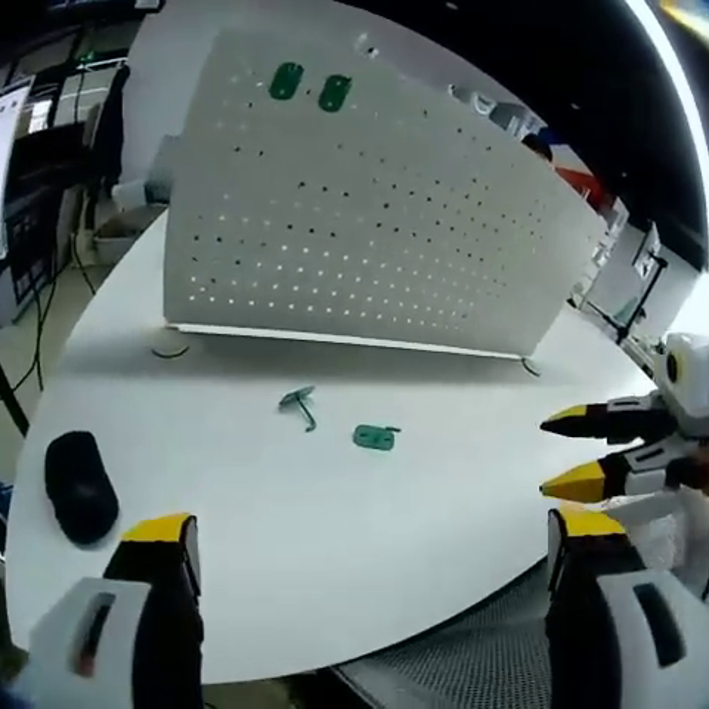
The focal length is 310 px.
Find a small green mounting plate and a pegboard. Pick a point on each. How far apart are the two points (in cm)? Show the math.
Small green mounting plate: pixel (368, 436), depth ≈ 32.3 cm
Pegboard: pixel (386, 217), depth ≈ 34.6 cm
Gap in the image plane ≈ 25.5 cm
Depth gap = 34.6 − 32.3 = 2.3 cm
Distance = √(gap in the image plane² + depth gap²) = √(25.5² + 2.3²) = 25.6 cm
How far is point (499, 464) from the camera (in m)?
0.368
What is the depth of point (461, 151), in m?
0.307
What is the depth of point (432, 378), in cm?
46.1
